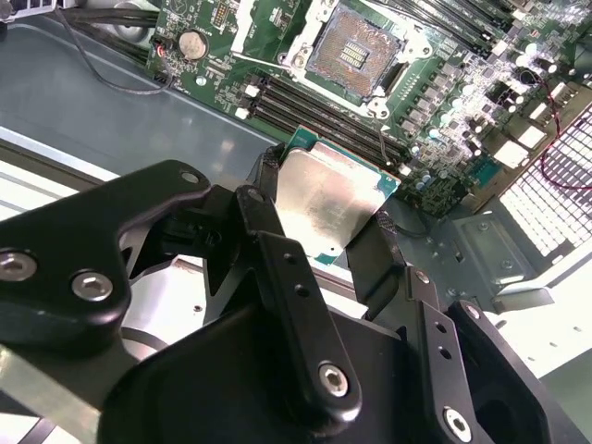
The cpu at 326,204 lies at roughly 15.1 centimetres from the camera.
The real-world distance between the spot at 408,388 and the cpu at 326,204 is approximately 8.4 centimetres.
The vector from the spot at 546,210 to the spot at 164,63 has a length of 30.8 centimetres.
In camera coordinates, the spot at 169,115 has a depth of 27.2 centimetres.
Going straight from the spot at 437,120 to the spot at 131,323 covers 35.2 centimetres.
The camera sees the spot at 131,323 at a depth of 37.5 centimetres.
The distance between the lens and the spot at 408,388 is 7.9 centimetres.
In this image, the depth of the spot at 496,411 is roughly 9.2 centimetres.
